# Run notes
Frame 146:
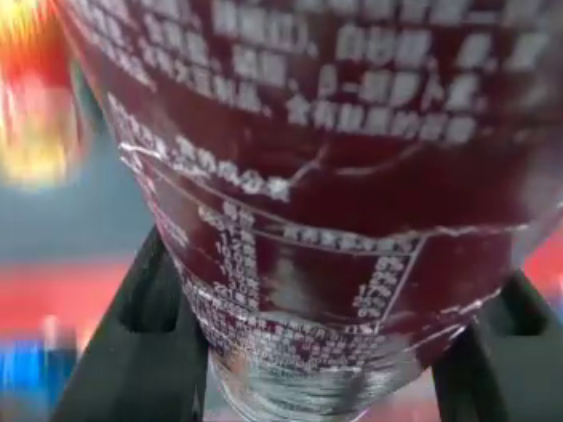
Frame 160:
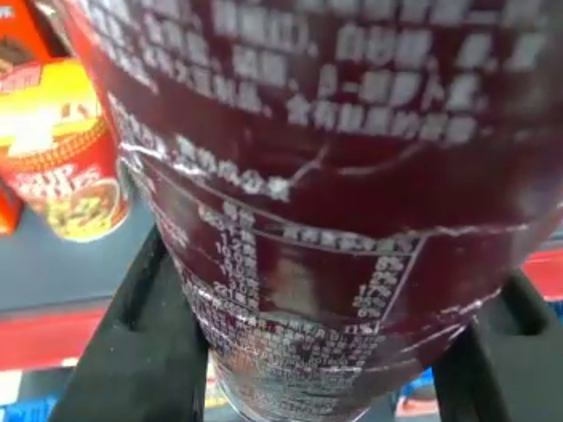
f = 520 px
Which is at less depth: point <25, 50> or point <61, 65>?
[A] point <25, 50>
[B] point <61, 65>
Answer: [B] point <61, 65>
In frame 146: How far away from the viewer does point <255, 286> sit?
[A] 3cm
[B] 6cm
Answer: [B] 6cm
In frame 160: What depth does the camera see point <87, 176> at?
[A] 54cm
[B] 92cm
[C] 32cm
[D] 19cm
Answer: [C] 32cm
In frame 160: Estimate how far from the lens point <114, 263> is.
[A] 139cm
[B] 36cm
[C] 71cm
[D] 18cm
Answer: [B] 36cm
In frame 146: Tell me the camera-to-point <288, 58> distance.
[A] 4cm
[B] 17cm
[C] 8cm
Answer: [A] 4cm
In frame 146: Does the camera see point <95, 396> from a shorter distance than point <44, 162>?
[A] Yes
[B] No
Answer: [A] Yes
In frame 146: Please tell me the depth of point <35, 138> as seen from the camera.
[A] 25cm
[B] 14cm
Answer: [A] 25cm
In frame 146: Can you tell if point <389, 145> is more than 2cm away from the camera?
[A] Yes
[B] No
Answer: [A] Yes
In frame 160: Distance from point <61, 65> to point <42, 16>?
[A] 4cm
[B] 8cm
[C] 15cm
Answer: [C] 15cm
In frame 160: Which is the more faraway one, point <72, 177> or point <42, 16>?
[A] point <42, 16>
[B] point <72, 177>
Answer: [A] point <42, 16>
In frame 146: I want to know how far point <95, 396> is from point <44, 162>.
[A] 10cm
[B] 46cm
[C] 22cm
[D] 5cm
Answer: [C] 22cm
